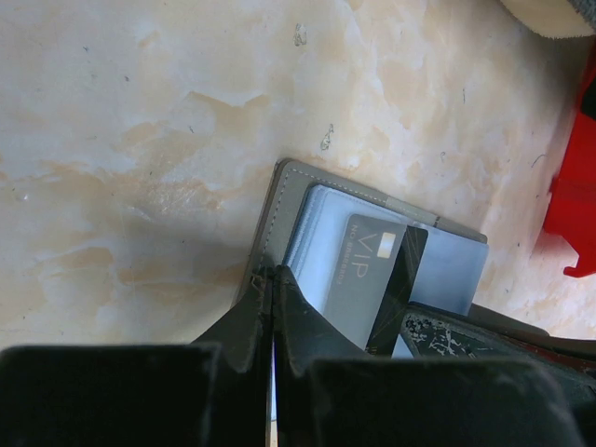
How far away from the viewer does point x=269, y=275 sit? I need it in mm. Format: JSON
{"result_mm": 136}
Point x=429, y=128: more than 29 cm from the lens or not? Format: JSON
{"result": false}
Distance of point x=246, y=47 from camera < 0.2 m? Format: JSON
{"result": true}
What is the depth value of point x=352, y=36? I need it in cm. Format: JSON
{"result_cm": 14}
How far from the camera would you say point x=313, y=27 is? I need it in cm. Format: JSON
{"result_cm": 13}
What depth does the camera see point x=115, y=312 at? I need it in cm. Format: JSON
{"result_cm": 12}
